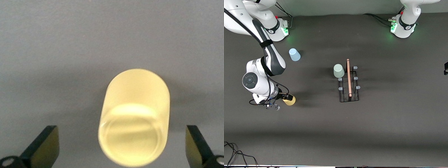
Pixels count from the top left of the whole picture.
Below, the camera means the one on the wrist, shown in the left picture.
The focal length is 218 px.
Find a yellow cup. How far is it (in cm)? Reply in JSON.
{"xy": [133, 117], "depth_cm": 17.4}
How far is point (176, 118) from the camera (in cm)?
26.1
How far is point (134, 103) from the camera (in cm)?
17.8
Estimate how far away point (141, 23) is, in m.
0.242
